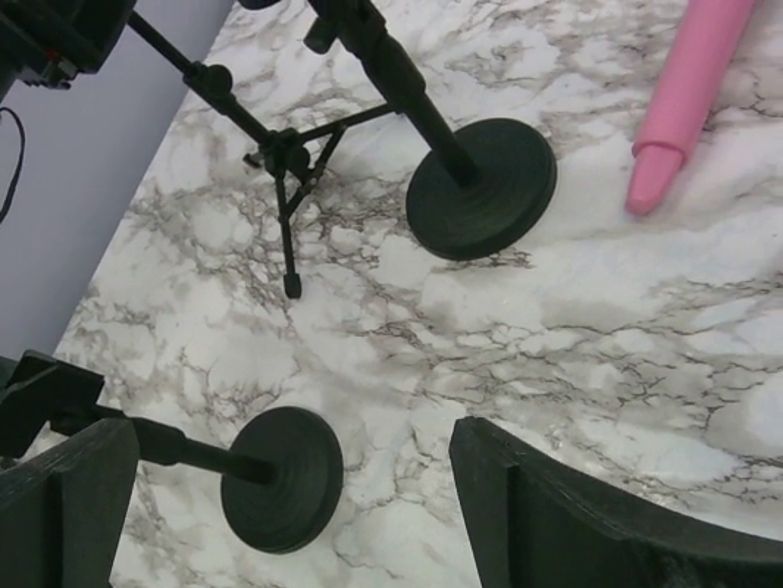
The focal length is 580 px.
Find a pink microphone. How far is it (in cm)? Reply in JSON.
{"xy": [713, 25], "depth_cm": 32.7}
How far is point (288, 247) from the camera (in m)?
0.501
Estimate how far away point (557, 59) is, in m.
0.420
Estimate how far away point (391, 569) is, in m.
0.366
